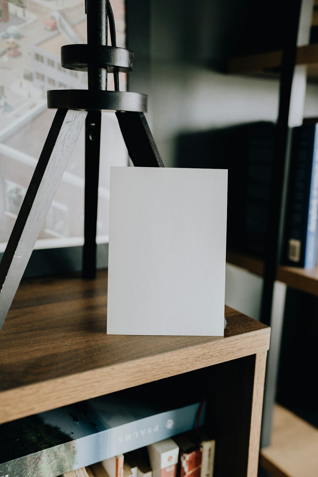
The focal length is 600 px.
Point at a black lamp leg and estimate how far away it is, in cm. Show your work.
Location: (91, 191)
Opposite edges: (88, 277), (94, 111)
Apparent size = sqrt((94 - 88)^2 + (277 - 111)^2) = 166 px
Actual size: about 21.6 cm
Depth = focal length * actual size / apparent size = 600 * 21.6 / 166 = 78.1 cm
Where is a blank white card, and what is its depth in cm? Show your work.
Location: (167, 251)
Opposite edges: (164, 334), (169, 168)
Apparent size = sqrt((169 - 164)^2 + (334 - 168)^2) = 166 px
Actual size: about 18.2 cm
Depth = focal length * actual size / apparent size = 600 * 18.2 / 166 = 65.8 cm
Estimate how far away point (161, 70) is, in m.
0.89
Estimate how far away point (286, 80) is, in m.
0.88
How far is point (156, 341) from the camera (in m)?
0.65
